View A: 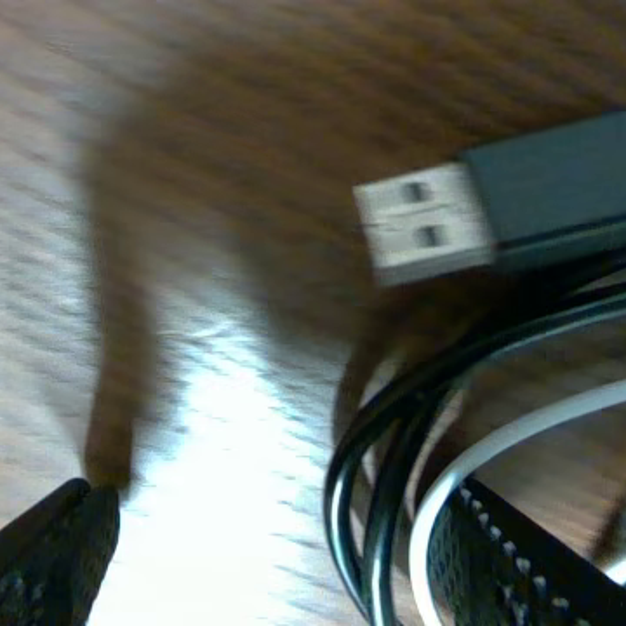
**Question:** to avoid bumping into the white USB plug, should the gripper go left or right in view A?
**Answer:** Left.

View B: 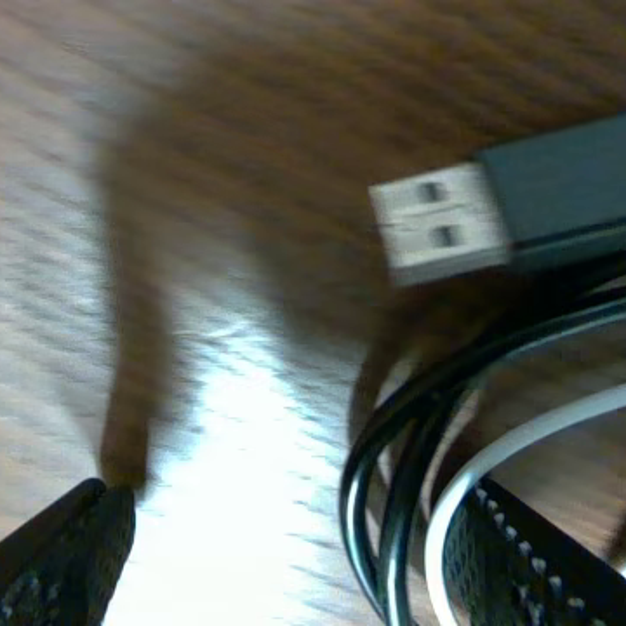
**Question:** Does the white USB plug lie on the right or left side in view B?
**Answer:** Right.

